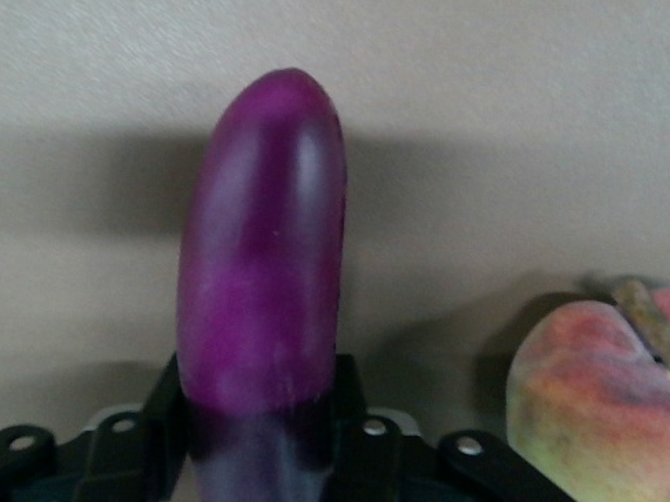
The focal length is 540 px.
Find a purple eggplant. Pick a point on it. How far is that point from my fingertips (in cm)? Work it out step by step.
Where the fingertips would meet: at (262, 382), depth ≈ 16.4 cm
Purple eggplant: at (259, 264), depth ≈ 11.3 cm
Forward = object depth - fingertip depth = 11.3 - 16.4 = -5.1 cm
Right of the fingertips ≈ 0.3 cm
Down from the fingertips ≈ -4.5 cm
Straight-line distance = sqrt(forward^2 + right^2 + down^2) = sqrt((-5.1)^2 + 0.3^2 + (-4.5)^2) = 6.8 cm
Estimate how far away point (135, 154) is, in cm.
14.9
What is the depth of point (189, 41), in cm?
14.5
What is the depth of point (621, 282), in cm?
17.6
